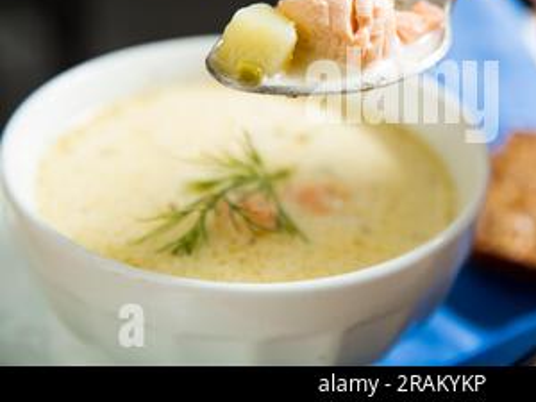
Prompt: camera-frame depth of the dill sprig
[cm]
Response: Approx. 51.4 centimetres.

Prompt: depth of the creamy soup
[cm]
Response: Approx. 51.6 centimetres.

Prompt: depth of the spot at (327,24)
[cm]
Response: Approx. 48.0 centimetres.

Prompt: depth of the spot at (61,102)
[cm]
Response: Approx. 54.6 centimetres.

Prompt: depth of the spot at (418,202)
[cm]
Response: Approx. 53.3 centimetres.

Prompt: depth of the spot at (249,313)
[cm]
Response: Approx. 47.0 centimetres.

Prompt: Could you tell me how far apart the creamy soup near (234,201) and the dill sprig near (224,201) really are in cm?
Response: Approx. 0.3 centimetres.

